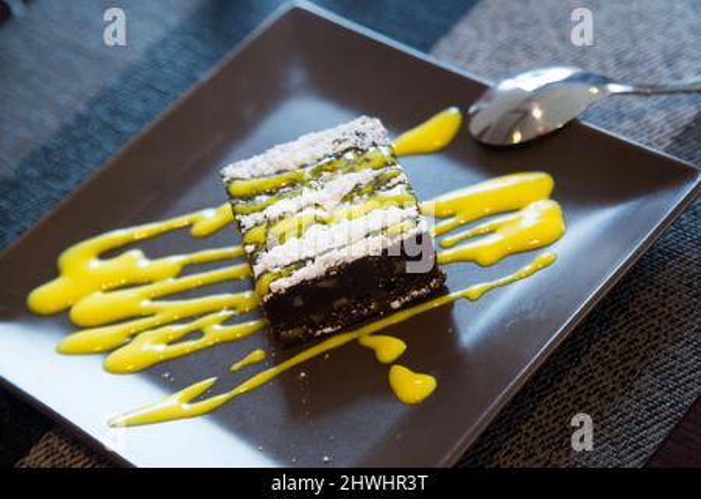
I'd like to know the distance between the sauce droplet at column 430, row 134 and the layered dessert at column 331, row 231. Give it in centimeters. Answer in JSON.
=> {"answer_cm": 8}
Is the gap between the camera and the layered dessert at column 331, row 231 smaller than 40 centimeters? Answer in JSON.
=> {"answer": false}
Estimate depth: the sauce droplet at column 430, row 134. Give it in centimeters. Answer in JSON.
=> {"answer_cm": 58}
